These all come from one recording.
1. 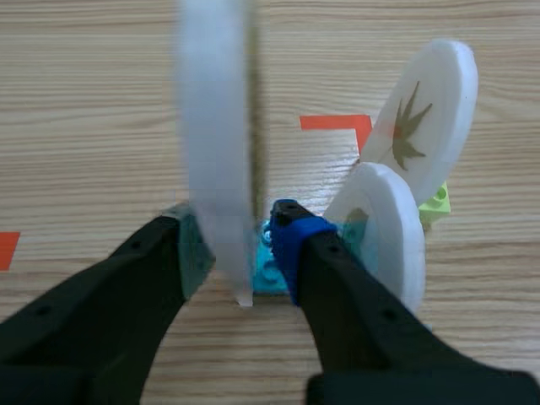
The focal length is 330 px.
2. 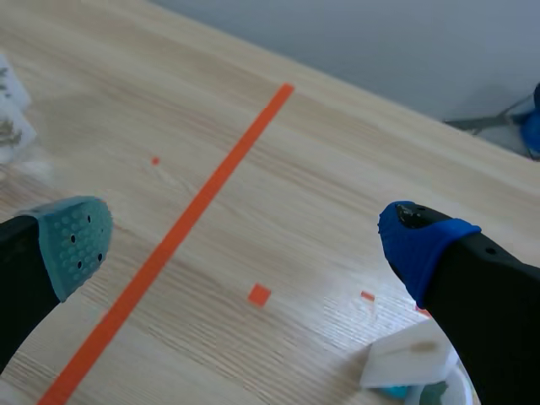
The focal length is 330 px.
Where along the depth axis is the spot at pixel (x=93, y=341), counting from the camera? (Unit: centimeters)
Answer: 30.7
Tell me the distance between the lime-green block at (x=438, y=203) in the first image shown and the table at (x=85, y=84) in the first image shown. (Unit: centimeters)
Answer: 21.5
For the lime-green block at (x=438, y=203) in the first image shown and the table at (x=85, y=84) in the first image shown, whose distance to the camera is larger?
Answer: table
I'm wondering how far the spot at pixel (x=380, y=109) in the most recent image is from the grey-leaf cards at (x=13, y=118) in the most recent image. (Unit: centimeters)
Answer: 50.3
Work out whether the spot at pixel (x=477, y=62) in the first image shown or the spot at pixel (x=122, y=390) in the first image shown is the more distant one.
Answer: spot at pixel (x=477, y=62) in the first image shown
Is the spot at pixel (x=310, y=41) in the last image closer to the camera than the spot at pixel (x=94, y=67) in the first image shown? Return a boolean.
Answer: false
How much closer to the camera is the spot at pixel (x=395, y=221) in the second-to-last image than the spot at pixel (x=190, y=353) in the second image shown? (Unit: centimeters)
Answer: 21.0
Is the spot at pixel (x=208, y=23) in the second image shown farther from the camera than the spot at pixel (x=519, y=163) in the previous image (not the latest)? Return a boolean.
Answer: true
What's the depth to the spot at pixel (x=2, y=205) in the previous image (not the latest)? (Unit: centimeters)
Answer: 17.2
